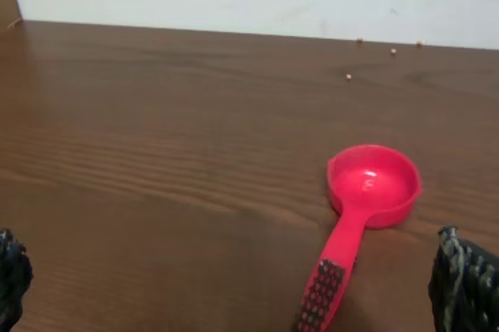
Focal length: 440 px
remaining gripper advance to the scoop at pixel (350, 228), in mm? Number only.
154
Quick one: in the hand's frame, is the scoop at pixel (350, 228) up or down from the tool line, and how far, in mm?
down 127
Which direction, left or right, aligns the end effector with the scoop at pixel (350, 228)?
right
